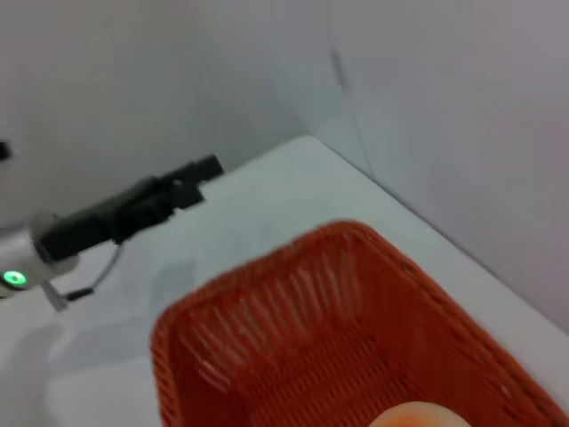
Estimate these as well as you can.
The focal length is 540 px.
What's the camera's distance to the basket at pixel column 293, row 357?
503 mm
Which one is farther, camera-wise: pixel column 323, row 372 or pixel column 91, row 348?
Pixel column 91, row 348
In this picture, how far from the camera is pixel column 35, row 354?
625 mm
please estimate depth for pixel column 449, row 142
454 mm
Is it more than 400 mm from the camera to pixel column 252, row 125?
Yes
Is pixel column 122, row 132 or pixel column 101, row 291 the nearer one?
Pixel column 101, row 291
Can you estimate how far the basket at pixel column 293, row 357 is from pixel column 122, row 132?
535 mm
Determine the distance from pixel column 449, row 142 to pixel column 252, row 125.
514 mm
